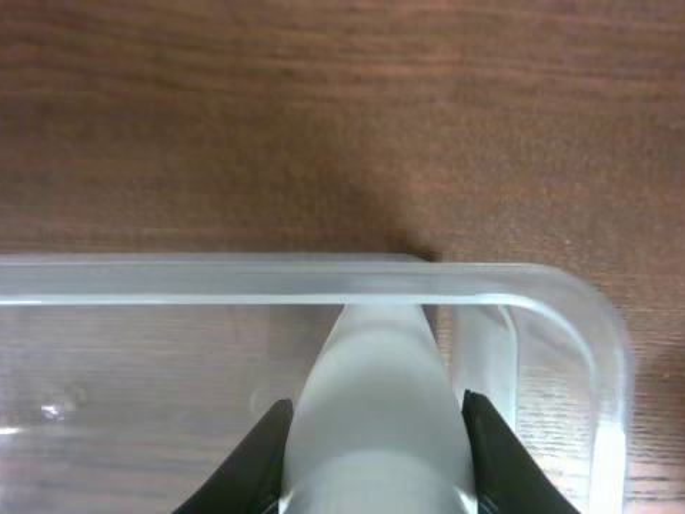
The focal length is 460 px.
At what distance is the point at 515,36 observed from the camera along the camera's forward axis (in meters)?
0.165

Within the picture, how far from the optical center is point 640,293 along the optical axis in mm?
179

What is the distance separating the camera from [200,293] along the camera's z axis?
6.98 inches

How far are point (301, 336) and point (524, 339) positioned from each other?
0.089 meters

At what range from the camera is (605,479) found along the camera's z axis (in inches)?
7.47

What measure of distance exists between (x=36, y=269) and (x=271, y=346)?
0.092m

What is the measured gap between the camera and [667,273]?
6.99 inches

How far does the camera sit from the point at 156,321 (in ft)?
0.588

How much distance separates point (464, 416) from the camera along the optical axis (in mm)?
84

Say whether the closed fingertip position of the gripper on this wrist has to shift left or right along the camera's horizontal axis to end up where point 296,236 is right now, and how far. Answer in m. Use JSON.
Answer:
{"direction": "left", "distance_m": 0.020}

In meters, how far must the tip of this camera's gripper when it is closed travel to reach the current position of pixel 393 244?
0.091

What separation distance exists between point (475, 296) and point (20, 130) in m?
0.178

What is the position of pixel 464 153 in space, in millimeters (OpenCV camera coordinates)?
(45, -38, 170)

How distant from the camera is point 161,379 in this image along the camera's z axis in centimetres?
18.2

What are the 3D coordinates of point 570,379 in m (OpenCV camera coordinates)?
(0.093, 0.050, 0.185)

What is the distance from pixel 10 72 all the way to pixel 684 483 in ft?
1.013

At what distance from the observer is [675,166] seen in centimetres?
17.2

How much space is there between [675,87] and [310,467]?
0.187 meters

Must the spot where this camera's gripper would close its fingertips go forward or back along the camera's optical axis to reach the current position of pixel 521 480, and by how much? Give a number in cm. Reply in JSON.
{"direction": "back", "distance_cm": 3.3}

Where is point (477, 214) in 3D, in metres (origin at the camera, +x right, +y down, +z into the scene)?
(0.051, -0.016, 0.174)

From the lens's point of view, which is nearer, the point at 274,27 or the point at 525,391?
the point at 274,27

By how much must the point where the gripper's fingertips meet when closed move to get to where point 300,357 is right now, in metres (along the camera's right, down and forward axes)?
(-0.019, 0.005, 0.087)

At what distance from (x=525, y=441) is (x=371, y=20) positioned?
0.175m
